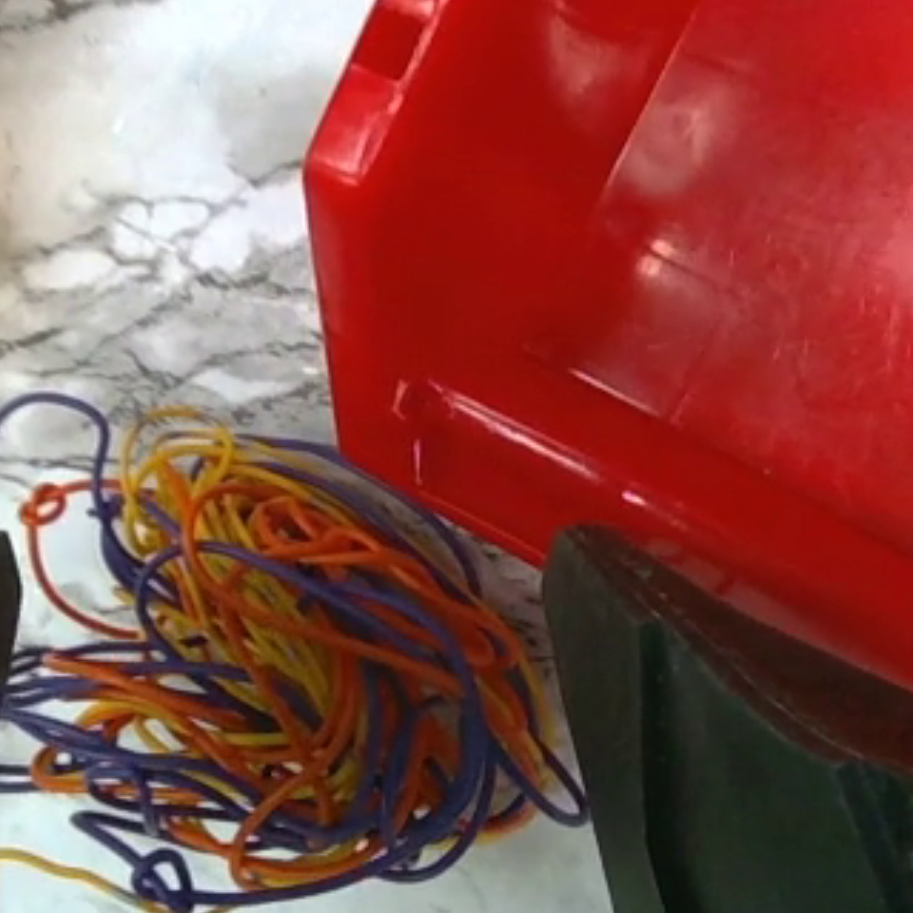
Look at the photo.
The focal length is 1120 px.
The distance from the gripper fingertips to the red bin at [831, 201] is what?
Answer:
Roughly 103 mm.
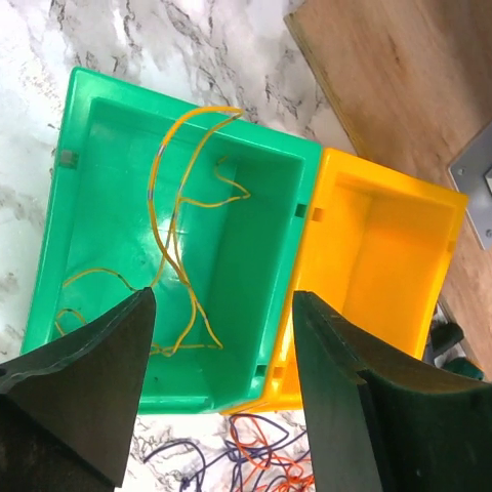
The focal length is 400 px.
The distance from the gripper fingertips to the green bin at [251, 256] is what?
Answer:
Roughly 87 mm.
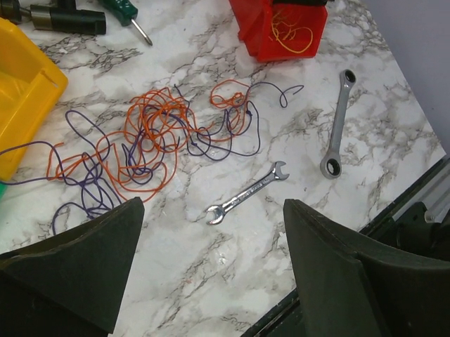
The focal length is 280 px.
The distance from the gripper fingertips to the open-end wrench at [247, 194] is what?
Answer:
Roughly 229 mm.
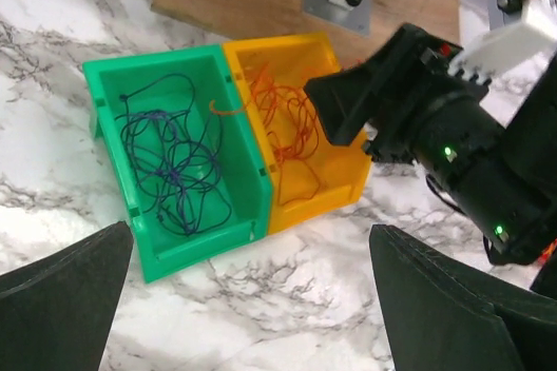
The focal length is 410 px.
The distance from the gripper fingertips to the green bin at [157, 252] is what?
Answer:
Roughly 219 mm.
